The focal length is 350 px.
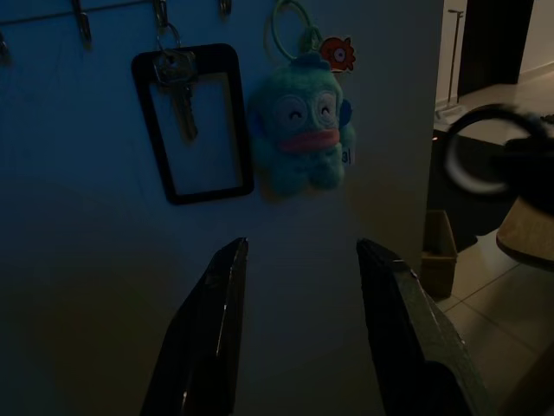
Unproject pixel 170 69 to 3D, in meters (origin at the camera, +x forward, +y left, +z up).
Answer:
(0.218, 0.067, 0.089)

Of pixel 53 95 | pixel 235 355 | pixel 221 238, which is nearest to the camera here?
pixel 235 355

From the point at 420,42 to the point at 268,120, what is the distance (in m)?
0.166

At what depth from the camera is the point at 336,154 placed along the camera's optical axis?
10.33 inches

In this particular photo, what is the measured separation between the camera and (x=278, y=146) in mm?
247

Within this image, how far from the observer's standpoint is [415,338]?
69 millimetres

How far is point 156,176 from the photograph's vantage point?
24.9 cm

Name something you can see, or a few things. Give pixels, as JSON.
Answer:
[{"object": "pale ring", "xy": [472, 147]}]

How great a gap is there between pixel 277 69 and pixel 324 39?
0.155ft

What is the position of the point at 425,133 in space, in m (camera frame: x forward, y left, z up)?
(0.346, -0.151, 0.077)

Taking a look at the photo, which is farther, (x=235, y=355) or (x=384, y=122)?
(x=384, y=122)

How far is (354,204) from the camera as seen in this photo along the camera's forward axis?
34.1 cm

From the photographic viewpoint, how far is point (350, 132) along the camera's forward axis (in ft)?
0.890

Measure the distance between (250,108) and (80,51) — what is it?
4.26 inches

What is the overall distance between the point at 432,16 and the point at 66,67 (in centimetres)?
28.5

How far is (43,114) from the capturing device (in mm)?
208

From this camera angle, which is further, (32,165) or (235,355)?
(32,165)

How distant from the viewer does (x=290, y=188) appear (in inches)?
10.39
